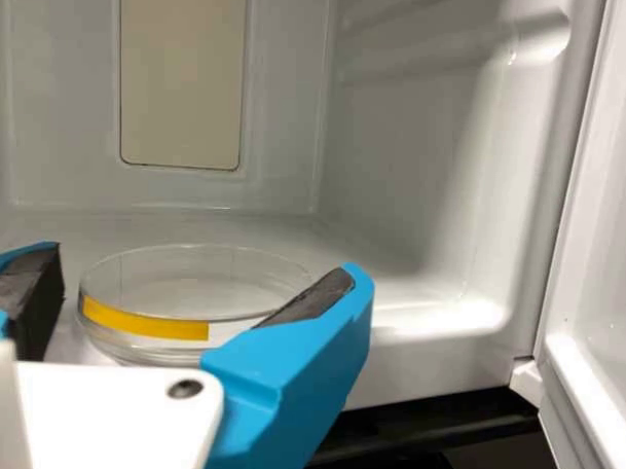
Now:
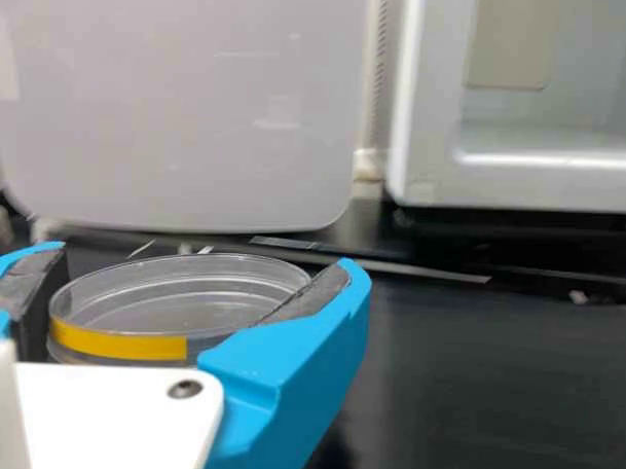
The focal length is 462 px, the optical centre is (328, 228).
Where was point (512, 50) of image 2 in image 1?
[191, 116]
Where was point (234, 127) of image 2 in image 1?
out of view
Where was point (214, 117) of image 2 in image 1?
out of view
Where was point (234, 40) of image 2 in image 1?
out of view
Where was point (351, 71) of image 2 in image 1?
out of view
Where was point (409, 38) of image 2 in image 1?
out of view
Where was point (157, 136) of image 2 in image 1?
out of view
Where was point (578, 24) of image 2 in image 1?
[275, 86]
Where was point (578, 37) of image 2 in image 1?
[277, 104]
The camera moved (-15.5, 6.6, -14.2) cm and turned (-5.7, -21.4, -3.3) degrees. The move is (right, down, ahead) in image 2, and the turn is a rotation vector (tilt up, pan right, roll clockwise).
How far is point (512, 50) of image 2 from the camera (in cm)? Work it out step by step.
In image 1: (191, 116)
Lens distortion: small
Corrected for the turn = (191, 116) rotated by (5.7, 21.4, 3.3) degrees = (374, 68)
Disparity in x = 374 - 512 = -138 px
Pixels from centre = 374 - 328 = 46 px
Depth = (focal length * move right - pixels from centre * move ahead) / disparity = (462 * (-15.5) - 46 * (-14.2)) / (-138) = (-7161 - (-653.2)) / (-138) = -6507.8 / (-138) = 47.2 cm
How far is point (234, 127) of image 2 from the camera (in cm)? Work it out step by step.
In image 1: out of view, so can't triangulate
Estimated depth: about 32.7 cm
